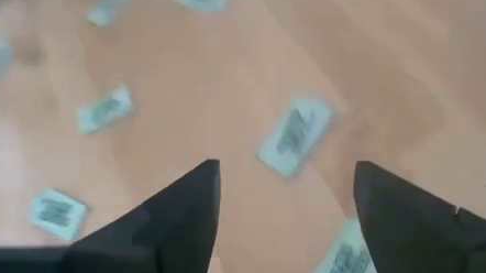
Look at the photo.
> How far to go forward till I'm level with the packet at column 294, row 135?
Something like 137 mm.
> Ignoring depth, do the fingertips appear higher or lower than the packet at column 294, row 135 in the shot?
In the shot, the fingertips appear lower than the packet at column 294, row 135.
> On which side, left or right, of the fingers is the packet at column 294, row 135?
Hmm, right.
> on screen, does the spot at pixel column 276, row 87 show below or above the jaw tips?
The spot at pixel column 276, row 87 appears above the jaw tips in the picture.
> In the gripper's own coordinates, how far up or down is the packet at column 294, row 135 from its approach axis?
The gripper should go 43 mm down.
